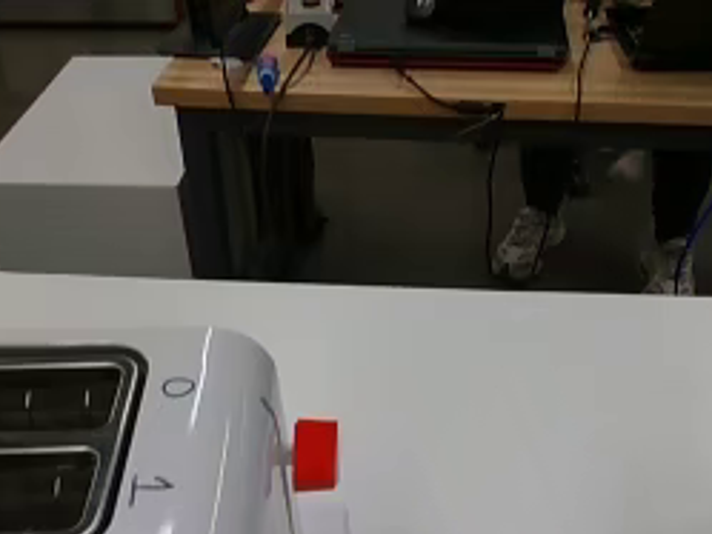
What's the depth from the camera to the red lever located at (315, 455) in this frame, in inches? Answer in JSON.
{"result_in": 13.0}
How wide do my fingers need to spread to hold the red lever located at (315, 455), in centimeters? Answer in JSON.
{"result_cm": 1.6}
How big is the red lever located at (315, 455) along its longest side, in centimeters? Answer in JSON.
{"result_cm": 2.6}
